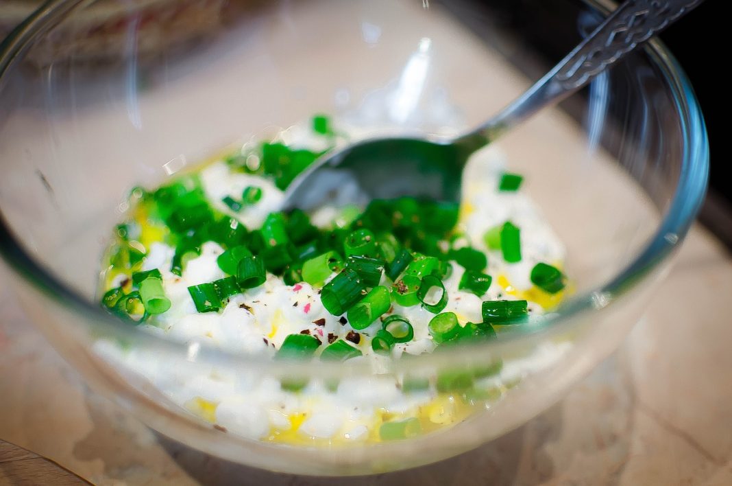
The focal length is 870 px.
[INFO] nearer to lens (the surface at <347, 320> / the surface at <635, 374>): The surface at <347, 320>
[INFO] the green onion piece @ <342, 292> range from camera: 23.7 cm
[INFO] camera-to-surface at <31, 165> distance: 26.3 cm
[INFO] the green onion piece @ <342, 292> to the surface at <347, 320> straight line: 0.8 cm
